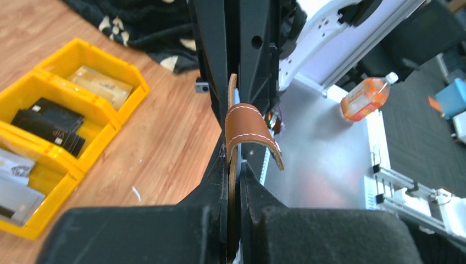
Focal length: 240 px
**Question:** With image rows numbered from the top starting at zero, is the row number of the strap at (x=249, y=124) smaller than that of the brown leather at (x=233, y=176)?
**Answer:** yes

**Question:** If a horizontal line swept up the image from its bottom edge, which would it touch first, the strap at (x=249, y=124) or the brown leather at (x=233, y=176)?
**Answer:** the brown leather

